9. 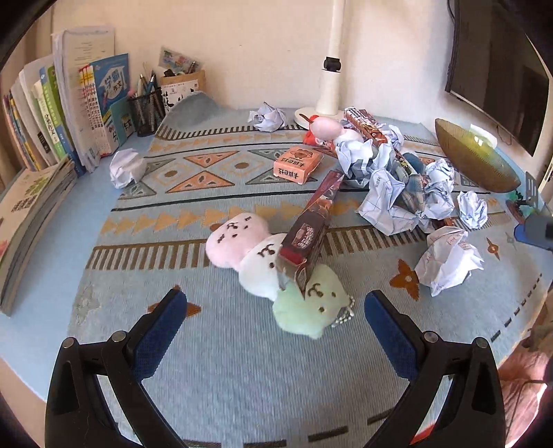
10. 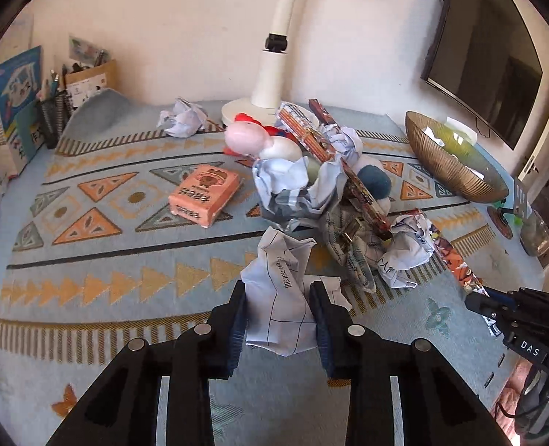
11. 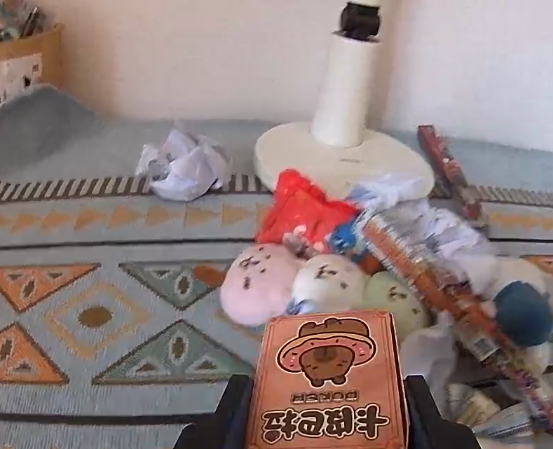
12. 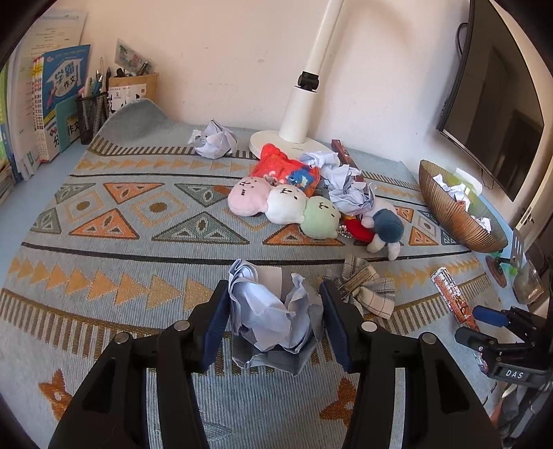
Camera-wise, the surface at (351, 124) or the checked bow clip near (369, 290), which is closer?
That's the checked bow clip near (369, 290).
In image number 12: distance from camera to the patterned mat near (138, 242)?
Somewhere near 156 mm.
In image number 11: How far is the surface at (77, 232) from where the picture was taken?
Its depth is about 278 mm.
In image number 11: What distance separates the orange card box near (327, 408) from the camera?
Somewhere near 100 mm.
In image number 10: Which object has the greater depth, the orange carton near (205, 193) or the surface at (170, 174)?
The farther one is the surface at (170, 174).
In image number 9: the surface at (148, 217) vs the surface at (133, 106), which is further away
The surface at (133, 106), I'd say.
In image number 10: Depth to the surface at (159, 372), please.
Roughly 59 mm from the viewpoint.
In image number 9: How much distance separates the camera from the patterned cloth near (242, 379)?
I'd say 111 mm.
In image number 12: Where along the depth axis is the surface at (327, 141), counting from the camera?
438 mm or so.
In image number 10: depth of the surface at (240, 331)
Depth: 85 mm.
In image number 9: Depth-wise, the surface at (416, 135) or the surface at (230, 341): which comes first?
Pretty sure it's the surface at (230, 341).
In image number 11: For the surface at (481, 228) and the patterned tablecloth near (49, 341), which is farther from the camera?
Looks like the surface at (481, 228).
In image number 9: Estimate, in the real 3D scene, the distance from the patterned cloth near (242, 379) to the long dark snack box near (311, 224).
About 113 mm apart.
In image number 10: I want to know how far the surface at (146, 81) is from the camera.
The camera is 298 mm from the surface at (146, 81).
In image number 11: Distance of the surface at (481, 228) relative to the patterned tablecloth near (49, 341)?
Roughly 317 mm.
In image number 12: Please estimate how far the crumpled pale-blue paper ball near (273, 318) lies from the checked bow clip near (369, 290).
That's roughly 110 mm.
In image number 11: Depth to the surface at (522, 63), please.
Depth: 422 mm.
